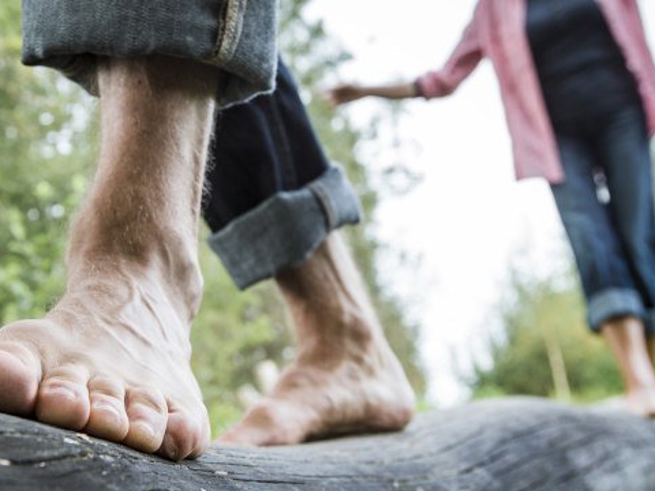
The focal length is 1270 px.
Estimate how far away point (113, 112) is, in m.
1.610
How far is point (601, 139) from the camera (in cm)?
368.2
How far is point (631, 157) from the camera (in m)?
3.599
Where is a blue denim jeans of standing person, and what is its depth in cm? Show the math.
Location: (612, 218)
Edge pixels: (601, 120), (647, 333)
Apparent size = √((647 - 601)² + (333 - 120)²) = 218 px
True size ≈ 62.0 cm
Distance from the camera = focal length × true size / apparent size = 1270 × 62.0 / 218 = 361.2 cm
